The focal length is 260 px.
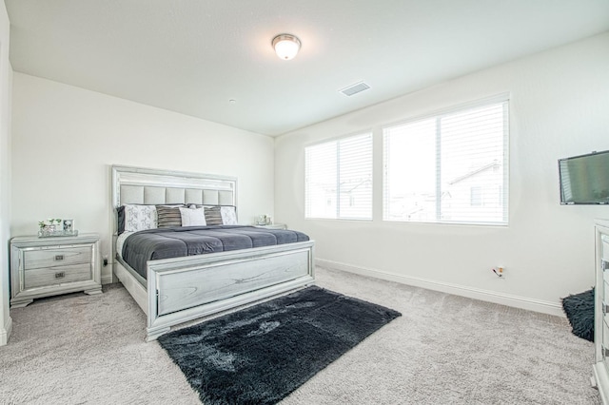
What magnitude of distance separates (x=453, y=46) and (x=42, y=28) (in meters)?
3.77

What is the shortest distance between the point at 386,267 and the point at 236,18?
11.2 ft

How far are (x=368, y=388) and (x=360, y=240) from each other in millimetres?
2694

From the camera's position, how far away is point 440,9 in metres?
2.04

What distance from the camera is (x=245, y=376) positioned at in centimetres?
158

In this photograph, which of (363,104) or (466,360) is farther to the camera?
(363,104)

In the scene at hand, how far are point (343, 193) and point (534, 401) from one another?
333cm

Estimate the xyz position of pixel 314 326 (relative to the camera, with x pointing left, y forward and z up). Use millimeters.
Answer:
(-86, 2238, -1073)

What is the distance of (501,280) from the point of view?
2.80m

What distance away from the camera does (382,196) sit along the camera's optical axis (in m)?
3.84

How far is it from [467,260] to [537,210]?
0.85 meters

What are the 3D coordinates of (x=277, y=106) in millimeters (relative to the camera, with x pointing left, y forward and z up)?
(421, 4023, 1485)

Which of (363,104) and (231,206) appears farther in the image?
(231,206)

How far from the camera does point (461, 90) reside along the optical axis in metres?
3.10

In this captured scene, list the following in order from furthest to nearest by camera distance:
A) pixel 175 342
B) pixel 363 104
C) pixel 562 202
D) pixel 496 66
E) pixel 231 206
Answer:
pixel 231 206 > pixel 363 104 > pixel 496 66 > pixel 562 202 > pixel 175 342

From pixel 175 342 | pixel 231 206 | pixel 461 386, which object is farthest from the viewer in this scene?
pixel 231 206

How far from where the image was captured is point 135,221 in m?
3.54

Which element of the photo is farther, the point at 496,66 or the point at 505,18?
the point at 496,66

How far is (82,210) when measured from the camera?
3447 mm

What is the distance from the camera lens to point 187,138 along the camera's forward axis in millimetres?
4410

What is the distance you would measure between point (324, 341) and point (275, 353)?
390 millimetres

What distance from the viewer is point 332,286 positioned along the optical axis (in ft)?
11.2

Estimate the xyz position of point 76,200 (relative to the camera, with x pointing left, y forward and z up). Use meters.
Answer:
(3.00, 3.41, 0.03)
